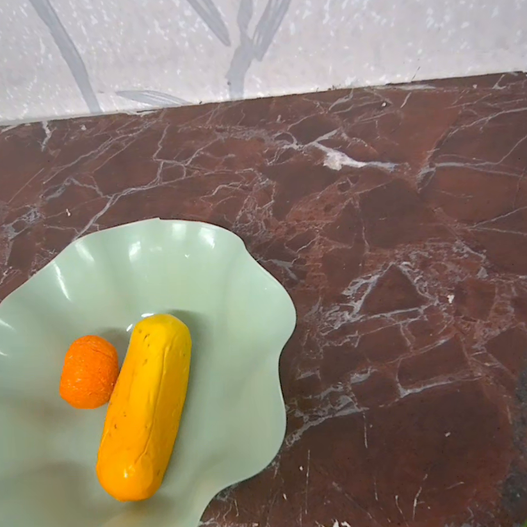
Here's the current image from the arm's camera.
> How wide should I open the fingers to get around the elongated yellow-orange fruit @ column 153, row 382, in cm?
4.6 centimeters
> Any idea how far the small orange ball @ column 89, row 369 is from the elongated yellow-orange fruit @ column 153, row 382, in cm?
5.4 centimeters
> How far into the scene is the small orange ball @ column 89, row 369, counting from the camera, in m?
0.299 meters
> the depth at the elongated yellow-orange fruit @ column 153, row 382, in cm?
27.5 centimeters
